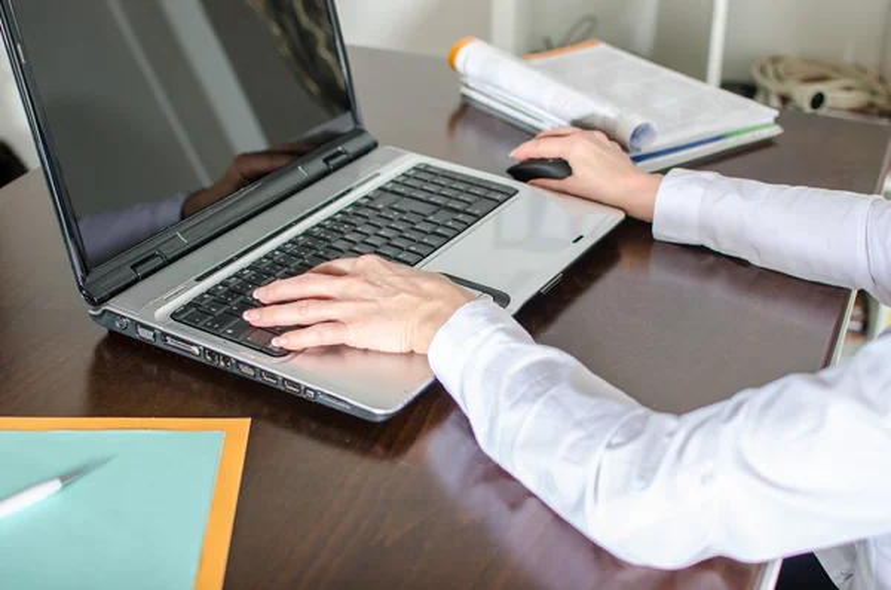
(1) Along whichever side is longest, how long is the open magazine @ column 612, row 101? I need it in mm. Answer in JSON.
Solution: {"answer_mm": 339}
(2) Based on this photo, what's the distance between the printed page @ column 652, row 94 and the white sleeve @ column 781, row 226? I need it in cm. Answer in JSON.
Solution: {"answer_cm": 32.2}
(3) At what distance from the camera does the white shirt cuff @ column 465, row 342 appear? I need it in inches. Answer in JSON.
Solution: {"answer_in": 39.9}
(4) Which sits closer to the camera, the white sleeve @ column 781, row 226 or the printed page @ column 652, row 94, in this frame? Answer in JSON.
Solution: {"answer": "white sleeve"}
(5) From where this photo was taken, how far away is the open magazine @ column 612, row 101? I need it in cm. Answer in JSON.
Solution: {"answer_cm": 140.2}
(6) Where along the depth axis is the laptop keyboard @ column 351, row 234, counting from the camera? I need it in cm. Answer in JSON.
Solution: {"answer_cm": 116.9}
